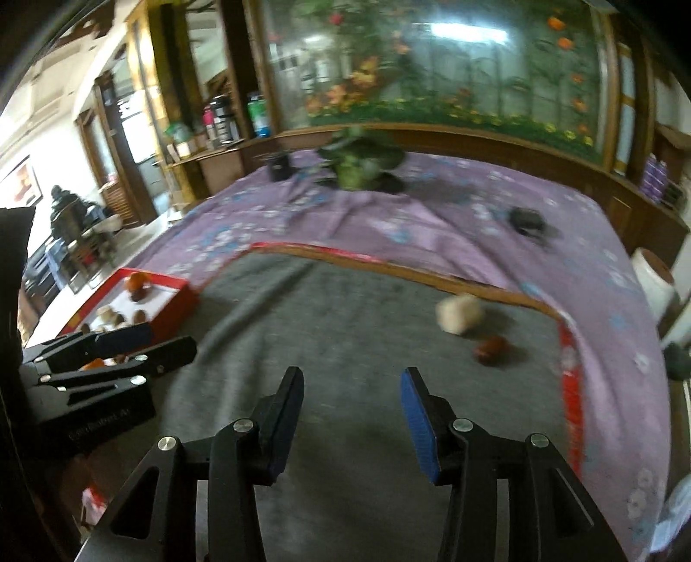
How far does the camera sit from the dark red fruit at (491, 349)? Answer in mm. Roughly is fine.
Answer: Around 179 millimeters.
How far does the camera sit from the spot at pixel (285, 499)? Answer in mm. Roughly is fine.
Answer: Around 136 millimeters.
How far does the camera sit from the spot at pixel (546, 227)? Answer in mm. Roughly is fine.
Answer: Around 315 millimeters.
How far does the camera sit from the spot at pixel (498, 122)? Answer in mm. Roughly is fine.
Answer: Around 870 millimeters.
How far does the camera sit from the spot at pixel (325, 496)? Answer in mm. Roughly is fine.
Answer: Around 137 millimeters.
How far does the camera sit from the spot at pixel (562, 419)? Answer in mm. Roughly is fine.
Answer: Around 138 millimeters.
